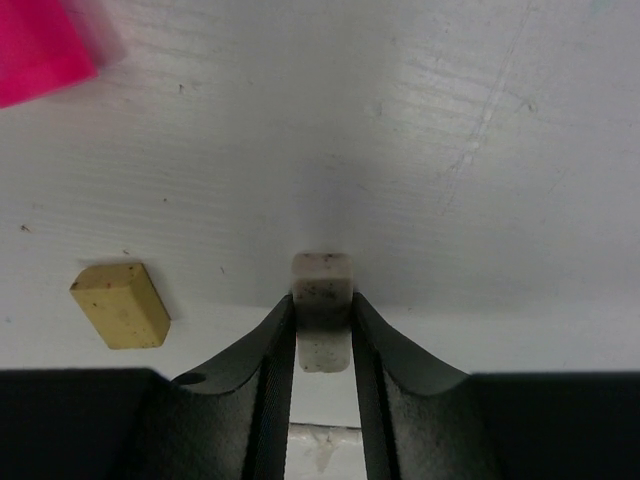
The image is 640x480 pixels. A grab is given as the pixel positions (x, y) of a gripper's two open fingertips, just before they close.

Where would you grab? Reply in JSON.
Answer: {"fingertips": [[73, 306], [185, 295]]}

